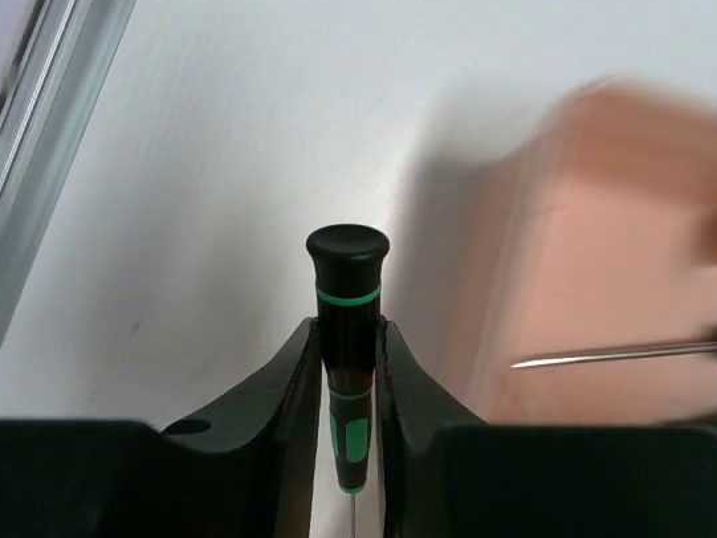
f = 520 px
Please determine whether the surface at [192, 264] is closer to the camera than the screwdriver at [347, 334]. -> no
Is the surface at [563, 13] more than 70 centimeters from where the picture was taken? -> no
